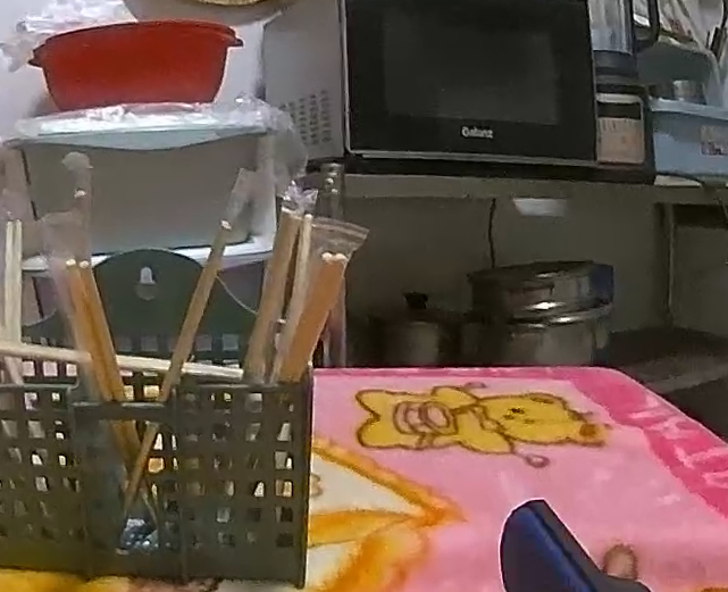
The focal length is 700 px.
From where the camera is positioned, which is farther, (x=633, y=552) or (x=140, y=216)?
(x=140, y=216)

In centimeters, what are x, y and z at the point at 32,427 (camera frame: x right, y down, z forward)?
(-15.7, 6.4, 30.3)

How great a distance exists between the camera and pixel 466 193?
96.8cm

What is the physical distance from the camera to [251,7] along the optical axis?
3.878 ft

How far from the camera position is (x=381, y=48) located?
2.984 ft

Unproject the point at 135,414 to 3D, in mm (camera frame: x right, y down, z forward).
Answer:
(-103, 54, 304)

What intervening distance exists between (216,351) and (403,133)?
0.623 m

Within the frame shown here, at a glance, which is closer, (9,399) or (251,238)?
(9,399)

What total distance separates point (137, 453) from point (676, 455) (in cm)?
39.3

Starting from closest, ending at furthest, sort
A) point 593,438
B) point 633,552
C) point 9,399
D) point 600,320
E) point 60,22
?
point 9,399 < point 633,552 < point 593,438 < point 60,22 < point 600,320

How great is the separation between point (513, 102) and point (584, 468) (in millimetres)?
633

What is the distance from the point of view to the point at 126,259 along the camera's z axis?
0.364 metres

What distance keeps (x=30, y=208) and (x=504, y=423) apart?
0.614 metres

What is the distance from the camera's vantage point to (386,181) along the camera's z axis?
2.999 feet

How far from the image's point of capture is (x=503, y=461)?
0.486 meters

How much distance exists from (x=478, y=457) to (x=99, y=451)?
284 millimetres

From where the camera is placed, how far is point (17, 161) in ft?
2.544

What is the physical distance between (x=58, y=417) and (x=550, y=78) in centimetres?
87.6

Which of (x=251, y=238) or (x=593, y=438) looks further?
(x=251, y=238)

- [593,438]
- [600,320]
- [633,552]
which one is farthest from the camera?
[600,320]

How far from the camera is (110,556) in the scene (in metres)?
0.316

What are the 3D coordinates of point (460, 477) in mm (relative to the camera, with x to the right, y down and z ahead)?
(68, 121, 459)

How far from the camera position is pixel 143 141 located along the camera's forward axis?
0.772 metres
